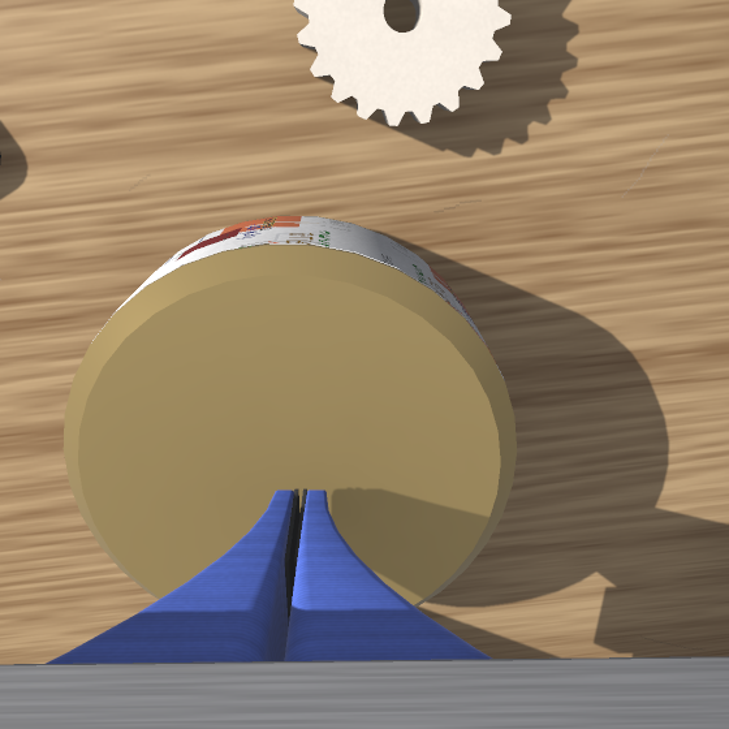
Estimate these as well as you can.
The distance of the point at (43, 414) from the gear located at (401, 57) is about 11.0 centimetres.
Along the camera's viewing axis, the point at (219, 398) is 11.7 centimetres out.
The camera's distance to the point at (650, 587) comes out to 18.1 centimetres.
The camera sees the gear located at (401, 57) at a depth of 11.8 centimetres.
The photo places the can located at (292, 405) at a depth of 11.8 centimetres.
The range from the camera to the point at (43, 414) is 15.5 centimetres.
Going straight from the can located at (292, 405) to the point at (219, 398) covers 1.3 centimetres.
